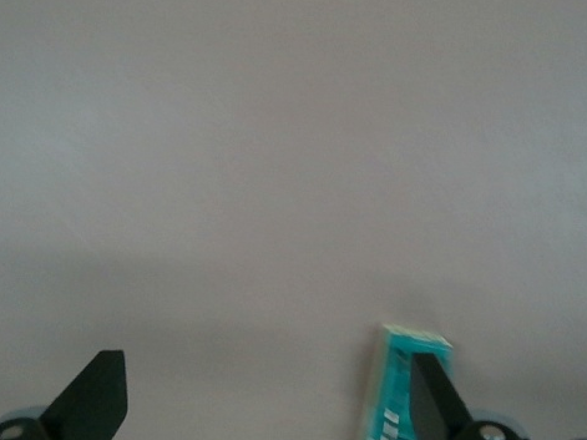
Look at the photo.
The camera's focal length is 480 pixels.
Along the camera's viewing axis, the switch located at (x=399, y=423) is 333 millimeters out.
Pixel (x=434, y=426) has a depth from the camera of 125 millimeters.
From the switch located at (x=399, y=423) to pixel (x=183, y=257) it is 199 millimeters.
